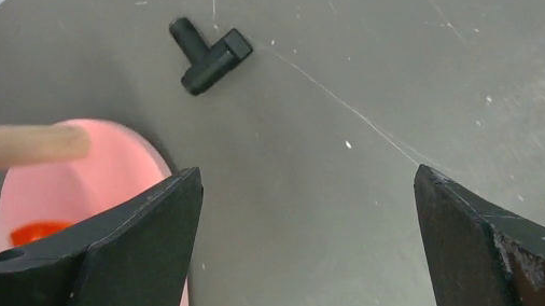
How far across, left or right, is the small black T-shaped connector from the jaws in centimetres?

It comes to 7.8 centimeters left.

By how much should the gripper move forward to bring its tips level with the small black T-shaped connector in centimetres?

Looks like 17.6 centimeters.

